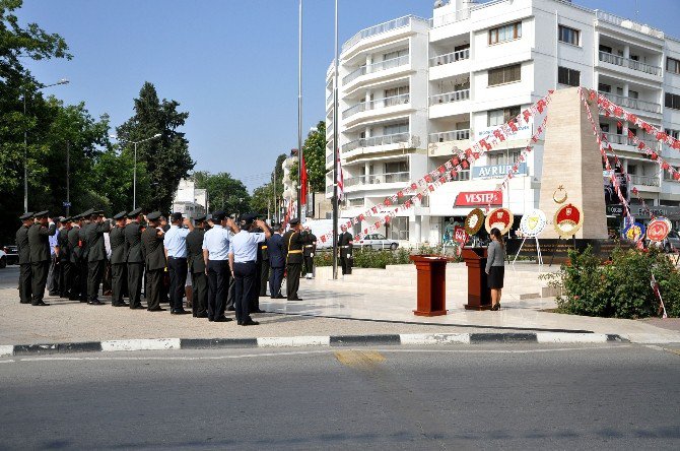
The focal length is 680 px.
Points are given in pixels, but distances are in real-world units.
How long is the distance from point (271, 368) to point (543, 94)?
37869mm

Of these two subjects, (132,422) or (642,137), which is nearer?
(132,422)

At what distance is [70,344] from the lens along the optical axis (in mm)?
9414

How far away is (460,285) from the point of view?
18.5 meters

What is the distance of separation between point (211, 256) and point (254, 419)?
6403mm

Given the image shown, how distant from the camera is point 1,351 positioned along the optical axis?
9.07 m

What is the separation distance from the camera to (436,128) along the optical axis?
4944cm

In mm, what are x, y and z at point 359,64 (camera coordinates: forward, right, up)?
(55688, 1621, 13172)

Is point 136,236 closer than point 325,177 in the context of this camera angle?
Yes

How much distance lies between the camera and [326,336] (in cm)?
1008

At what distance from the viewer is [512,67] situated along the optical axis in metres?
43.0

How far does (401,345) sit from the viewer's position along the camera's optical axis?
395 inches

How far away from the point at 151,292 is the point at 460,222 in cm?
3515

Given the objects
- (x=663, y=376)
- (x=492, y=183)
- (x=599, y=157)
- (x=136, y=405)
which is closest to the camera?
(x=136, y=405)

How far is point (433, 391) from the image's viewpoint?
6.71 meters

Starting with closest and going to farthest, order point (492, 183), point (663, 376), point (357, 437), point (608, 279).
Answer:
point (357, 437), point (663, 376), point (608, 279), point (492, 183)

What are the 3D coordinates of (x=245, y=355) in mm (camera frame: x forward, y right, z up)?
(9016, -1258, -1715)

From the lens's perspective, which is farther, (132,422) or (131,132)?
(131,132)

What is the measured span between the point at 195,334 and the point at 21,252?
21.6 ft

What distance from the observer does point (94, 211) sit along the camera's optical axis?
1578 centimetres

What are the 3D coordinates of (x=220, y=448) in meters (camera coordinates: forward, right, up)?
(4.89, -0.86, -1.60)

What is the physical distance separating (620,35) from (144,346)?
4657 centimetres

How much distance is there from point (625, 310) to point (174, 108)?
65.2 m
